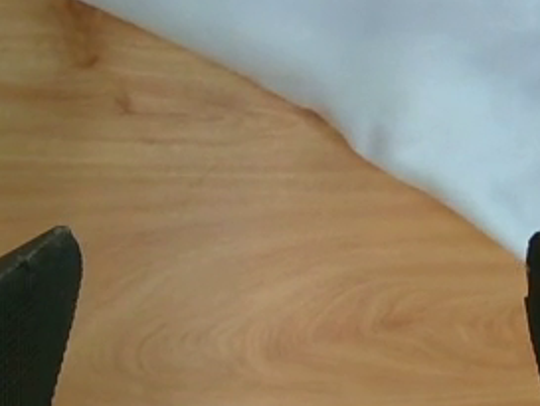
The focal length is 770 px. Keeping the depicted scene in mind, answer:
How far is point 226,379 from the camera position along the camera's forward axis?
312 millimetres

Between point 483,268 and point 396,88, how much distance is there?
106 millimetres

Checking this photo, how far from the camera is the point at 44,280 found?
0.428ft

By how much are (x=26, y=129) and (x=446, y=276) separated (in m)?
0.184

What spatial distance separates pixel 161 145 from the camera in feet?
0.932

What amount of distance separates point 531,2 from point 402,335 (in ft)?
0.491

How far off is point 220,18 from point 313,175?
0.080 m

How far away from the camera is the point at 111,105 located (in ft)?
0.902

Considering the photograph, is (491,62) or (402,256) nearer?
(491,62)

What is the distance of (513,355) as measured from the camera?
359 millimetres

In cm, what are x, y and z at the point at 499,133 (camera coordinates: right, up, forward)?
(9.1, 2.8, 30.1)

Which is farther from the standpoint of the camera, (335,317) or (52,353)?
(335,317)

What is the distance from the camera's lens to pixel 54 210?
10.87 inches

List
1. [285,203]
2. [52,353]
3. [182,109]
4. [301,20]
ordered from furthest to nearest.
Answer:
[285,203] → [182,109] → [301,20] → [52,353]

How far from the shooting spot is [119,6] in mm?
251

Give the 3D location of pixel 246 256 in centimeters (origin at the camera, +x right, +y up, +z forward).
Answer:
(-0.9, -2.0, 30.4)

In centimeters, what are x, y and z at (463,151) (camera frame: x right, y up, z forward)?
(7.5, 2.0, 29.7)

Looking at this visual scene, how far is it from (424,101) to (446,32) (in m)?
0.027

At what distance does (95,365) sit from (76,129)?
8.7 centimetres

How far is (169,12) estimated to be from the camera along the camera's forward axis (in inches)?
9.89

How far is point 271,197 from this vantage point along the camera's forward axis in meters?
0.303

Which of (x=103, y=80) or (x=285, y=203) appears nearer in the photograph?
(x=103, y=80)

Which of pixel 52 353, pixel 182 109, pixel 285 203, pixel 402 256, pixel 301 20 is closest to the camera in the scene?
pixel 52 353
